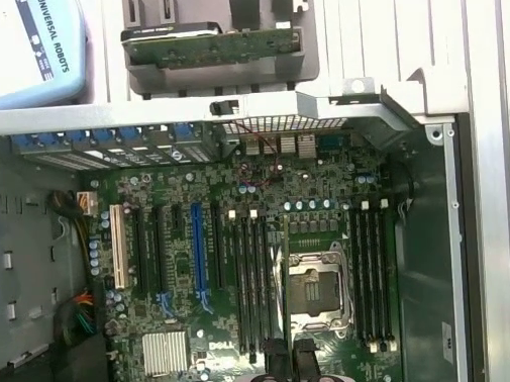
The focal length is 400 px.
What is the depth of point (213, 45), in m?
0.38
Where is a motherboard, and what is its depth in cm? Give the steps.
Location: (220, 258)
Endpoints: (95, 282), (395, 256)
Size in pixels = √((395 − 95)² + (282 − 256)²) = 301 px
Physical size ≈ 31.8 cm
Distance from the camera = focal length × physical size / size in pixels = 400 × 31.8 / 301 = 42.3 cm
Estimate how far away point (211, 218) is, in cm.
41.9
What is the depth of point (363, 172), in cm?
42.6
